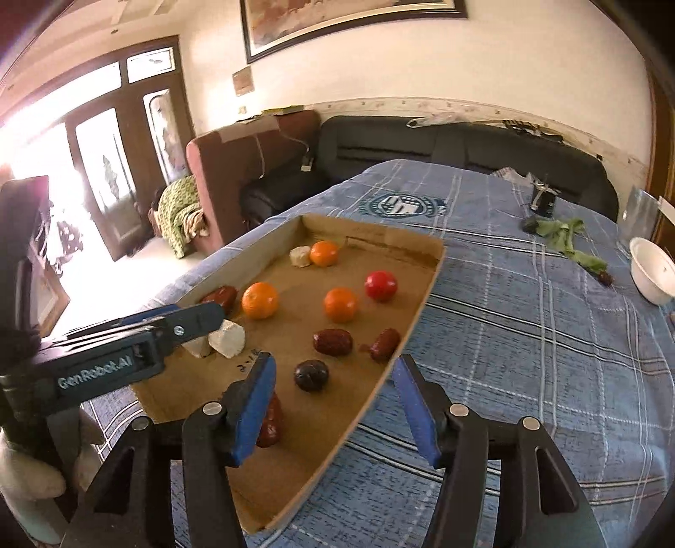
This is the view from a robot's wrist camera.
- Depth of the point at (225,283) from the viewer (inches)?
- 10.9 in
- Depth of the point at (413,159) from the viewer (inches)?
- 48.2 in
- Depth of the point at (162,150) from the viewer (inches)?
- 91.2 in
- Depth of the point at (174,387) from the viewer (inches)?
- 7.6 in
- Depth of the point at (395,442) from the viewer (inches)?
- 6.0 in
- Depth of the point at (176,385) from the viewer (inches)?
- 7.6 in
